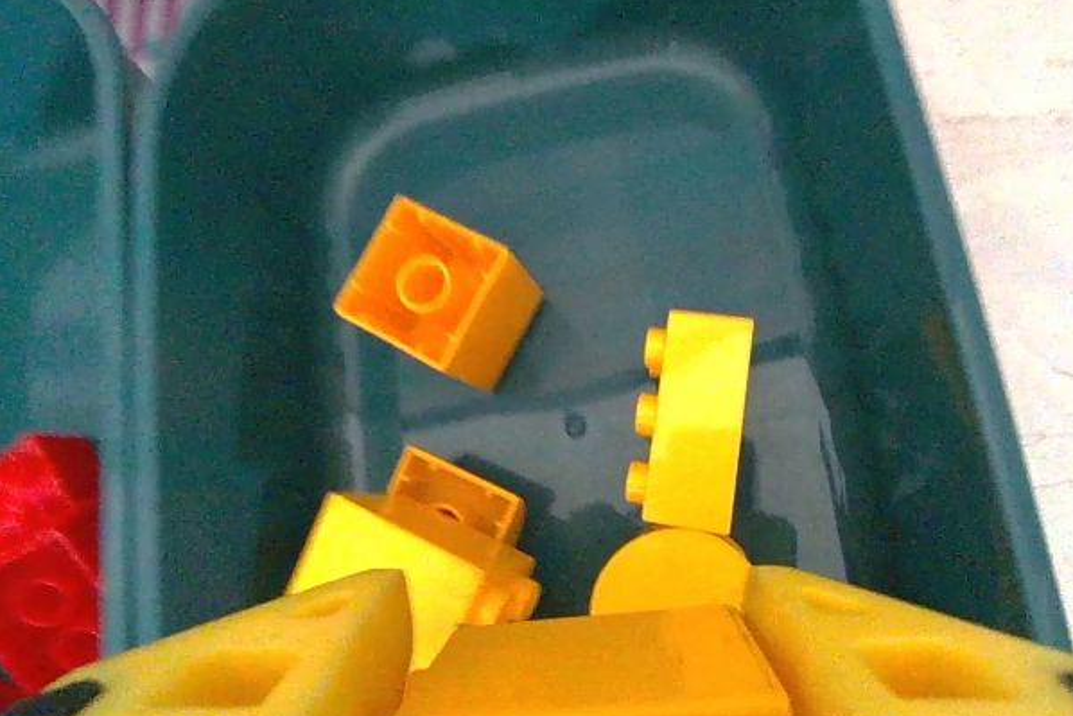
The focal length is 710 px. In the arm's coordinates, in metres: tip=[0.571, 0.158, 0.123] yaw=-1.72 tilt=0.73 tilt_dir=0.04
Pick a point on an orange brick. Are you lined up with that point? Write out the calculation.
Orange brick: pixel (591, 706)
Where the gripper would land if it went straight down: (577, 604)
Offset right in the picture ≈ 0.005 m
Offset up in the picture ≈ -0.007 m
Picture right, in the arm's axes = (cos(yaw), sin(yaw)) = (cos(-1.72), sin(-1.72)) = (-0.149, -0.989)
Picture up, in the arm's axes = (-sin(yaw), cos(yaw)) = (0.989, -0.149)
Move = offset right × picture right + offset up × picture up = 0.005 × (-0.149, -0.989) + (-0.007) × (0.989, -0.149) = (-0.008, -0.004) m
Target = tip + move = (0.571, 0.158) + (-0.008, -0.004) = (0.563, 0.154) m
Length of the move = √((-0.008)² + (-0.004)²) = 0.009 m
Lined up (within 0.02 m)? 0.009 < 0.02, so yes
